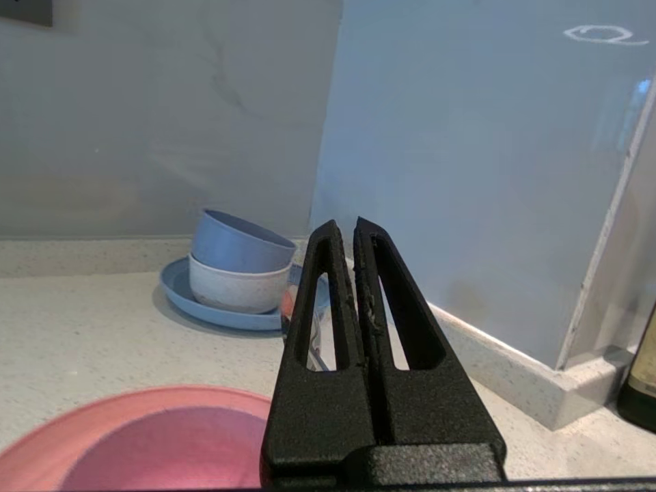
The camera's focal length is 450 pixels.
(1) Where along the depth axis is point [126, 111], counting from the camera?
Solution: Roughly 521 mm.
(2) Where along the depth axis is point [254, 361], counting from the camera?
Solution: Roughly 376 mm.
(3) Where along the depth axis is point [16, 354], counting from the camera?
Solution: Roughly 331 mm.
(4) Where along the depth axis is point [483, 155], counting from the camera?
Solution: Roughly 392 mm.
